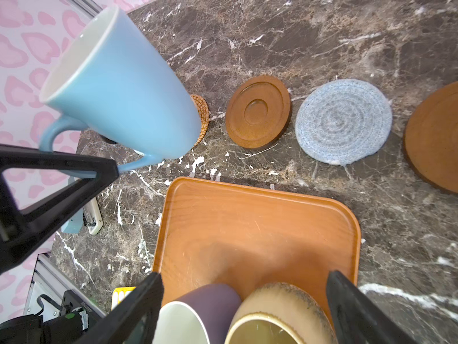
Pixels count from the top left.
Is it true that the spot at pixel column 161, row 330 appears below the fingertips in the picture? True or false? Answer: True.
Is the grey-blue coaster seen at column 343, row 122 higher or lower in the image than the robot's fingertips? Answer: The grey-blue coaster seen at column 343, row 122 is higher in the image.
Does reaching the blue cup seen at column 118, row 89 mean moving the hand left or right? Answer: Should be left.
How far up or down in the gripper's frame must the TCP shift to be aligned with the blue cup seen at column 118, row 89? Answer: Move the gripper 7.7 centimeters up.
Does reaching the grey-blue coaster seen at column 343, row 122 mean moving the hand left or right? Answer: Should be right.
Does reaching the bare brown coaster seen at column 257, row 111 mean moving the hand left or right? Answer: Should be right.
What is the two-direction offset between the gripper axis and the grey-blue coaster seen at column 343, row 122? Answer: Go 12.5 centimeters right and 3.3 centimeters up.
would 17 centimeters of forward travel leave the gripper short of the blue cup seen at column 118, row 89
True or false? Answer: false
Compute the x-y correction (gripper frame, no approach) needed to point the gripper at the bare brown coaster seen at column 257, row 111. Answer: It's 2.2 centimeters right and 3.3 centimeters up.
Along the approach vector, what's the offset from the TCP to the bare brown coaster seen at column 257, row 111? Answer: About 24.6 centimeters, forward only.
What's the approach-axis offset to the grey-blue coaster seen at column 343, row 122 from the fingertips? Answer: Close to 18.0 centimeters.
